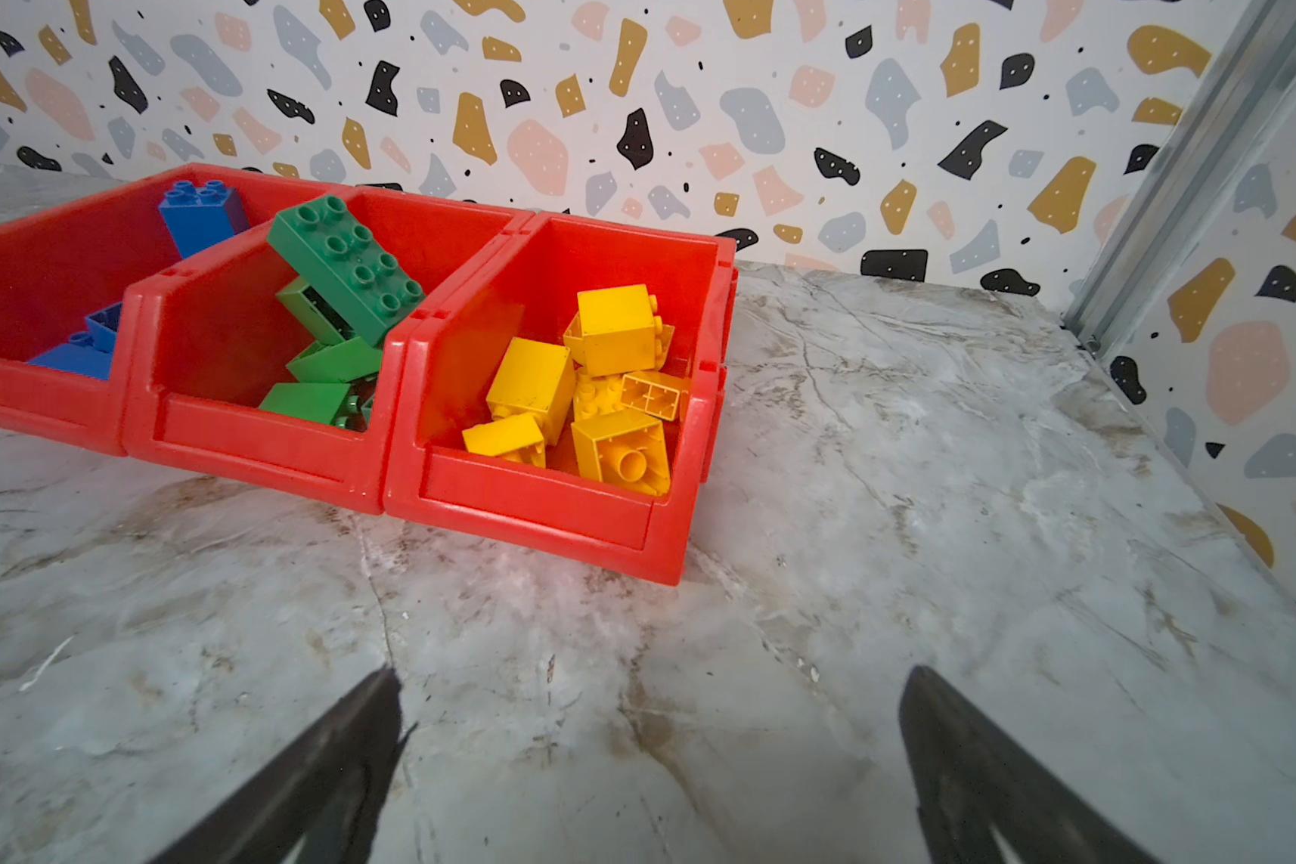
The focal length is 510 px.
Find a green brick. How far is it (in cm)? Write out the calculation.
Position in the image: (323, 242)
Endpoints: (316, 290), (373, 236)
Apparent size = sqrt((373 - 316)^2 + (290 - 236)^2) = 79 px
Physical size ≈ 3.5 cm
Distance from the camera = focal length * physical size / apparent size = 510 * 3.5 / 79 = 22.6 cm
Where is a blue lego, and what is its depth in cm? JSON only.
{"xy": [202, 213], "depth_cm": 30.3}
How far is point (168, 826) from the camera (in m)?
0.149
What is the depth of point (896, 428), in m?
0.300
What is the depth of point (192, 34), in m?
0.453
